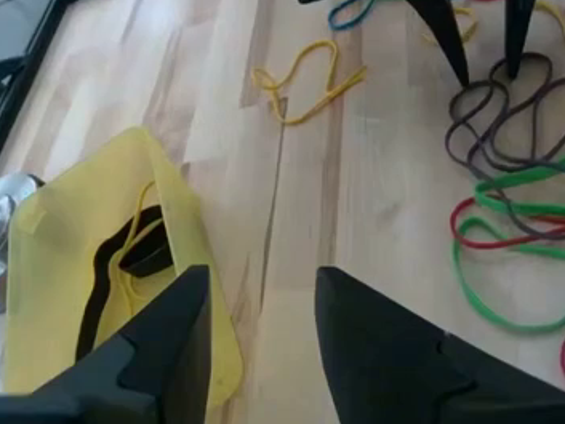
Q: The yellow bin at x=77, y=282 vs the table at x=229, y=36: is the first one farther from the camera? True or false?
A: false
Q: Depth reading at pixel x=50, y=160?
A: approximately 49.7 cm
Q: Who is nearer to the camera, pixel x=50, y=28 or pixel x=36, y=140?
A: pixel x=36, y=140
